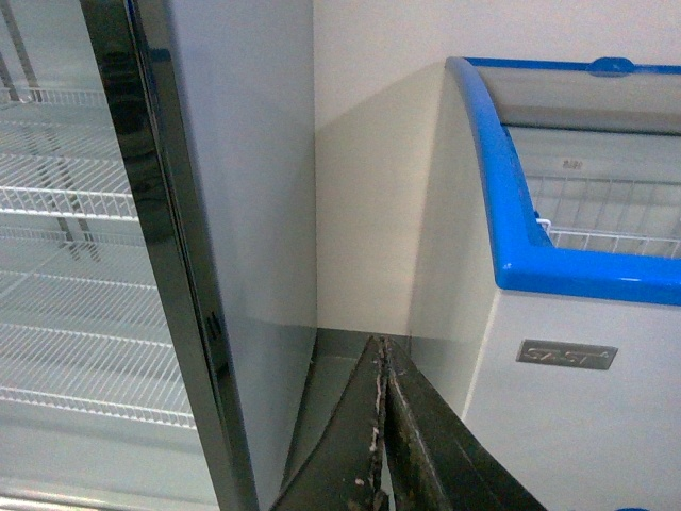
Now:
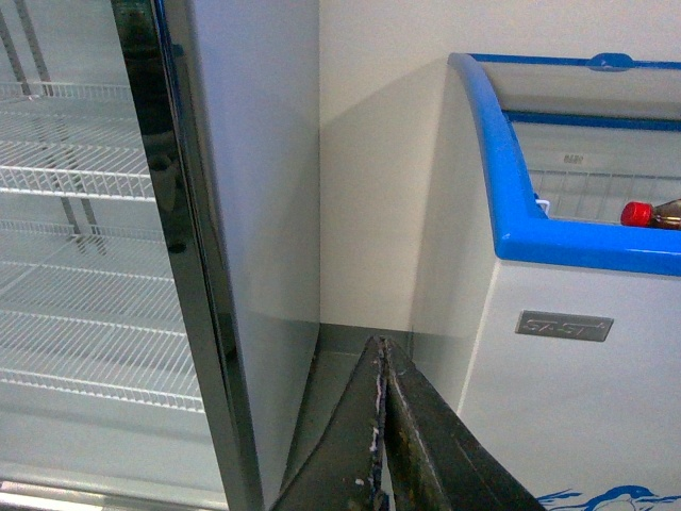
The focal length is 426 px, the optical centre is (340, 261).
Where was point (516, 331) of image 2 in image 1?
[517, 359]
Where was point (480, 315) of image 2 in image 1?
[479, 343]
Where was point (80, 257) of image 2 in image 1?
[73, 264]
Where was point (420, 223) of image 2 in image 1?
[418, 227]
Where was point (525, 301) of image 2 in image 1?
[526, 330]
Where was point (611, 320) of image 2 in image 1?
[615, 350]
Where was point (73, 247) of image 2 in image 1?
[66, 254]
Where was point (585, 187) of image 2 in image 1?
[586, 193]
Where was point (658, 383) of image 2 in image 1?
[663, 410]
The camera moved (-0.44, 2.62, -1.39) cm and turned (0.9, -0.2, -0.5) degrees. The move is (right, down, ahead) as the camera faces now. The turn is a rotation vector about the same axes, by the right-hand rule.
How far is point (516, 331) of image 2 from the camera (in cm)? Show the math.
In image 1: (517, 359)
Lens distortion: small
Corrected for the turn = (517, 359) rotated by (-0.9, 0.2, 0.5) degrees = (519, 368)
Shift in y = 368 - 331 = 37 px
Pixels from centre = 368 - 261 = 107 px
Depth = (focal length * move down - pixels from centre * move ahead) / shift = (426 * 2.62 - 107 * (-1.39)) / 37 = (1116.12 - (-148.73)) / 37 = 1264.85 / 37 = 34.2 cm
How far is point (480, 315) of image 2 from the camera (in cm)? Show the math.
In image 1: (479, 343)
Lens distortion: small
Corrected for the turn = (479, 343) rotated by (-0.9, 0.2, 0.5) degrees = (480, 351)
Shift in y = 351 - 315 = 36 px
Pixels from centre = 351 - 261 = 90 px
Depth = (focal length * move down - pixels from centre * move ahead) / shift = (426 * 2.62 - 90 * (-1.39)) / 36 = (1116.12 - (-125.1)) / 36 = 1241.22 / 36 = 34.5 cm
